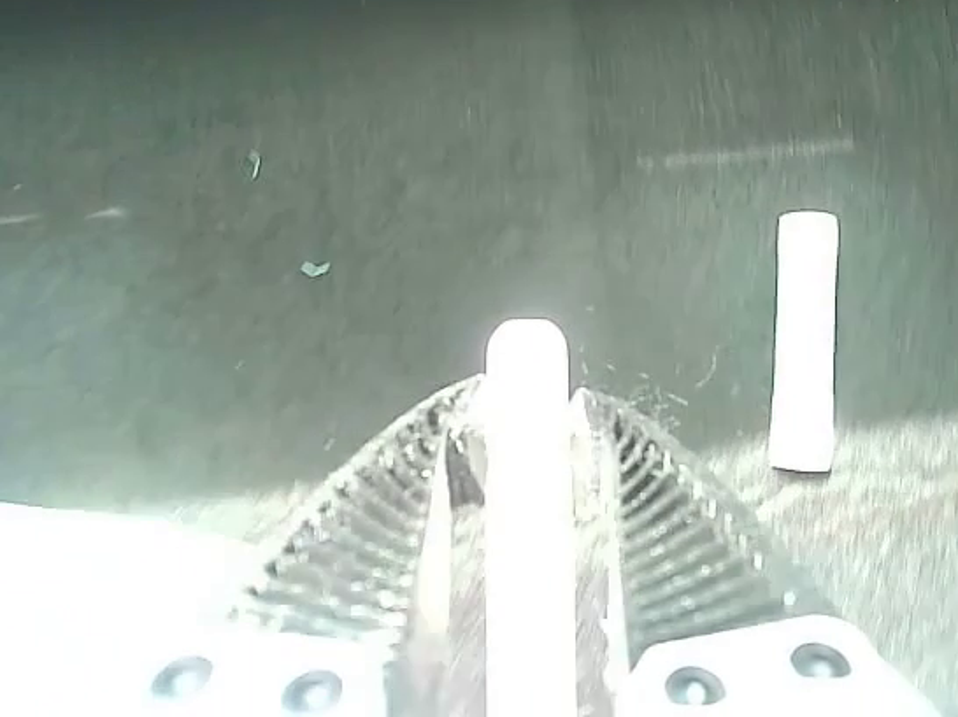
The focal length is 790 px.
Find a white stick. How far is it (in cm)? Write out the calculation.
Location: (800, 437)
Edges: (801, 470), (806, 210)
Size in the image = sqrt((806 - 801)^2 + (470 - 210)^2) = 260 px
Actual size: about 9.3 cm
Distance from the camera = focal length * actual size / size in the image = 790 * 9.3 / 260 = 28.3 cm
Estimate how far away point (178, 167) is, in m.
0.29
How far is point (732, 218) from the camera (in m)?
0.29
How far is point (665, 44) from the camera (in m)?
0.30
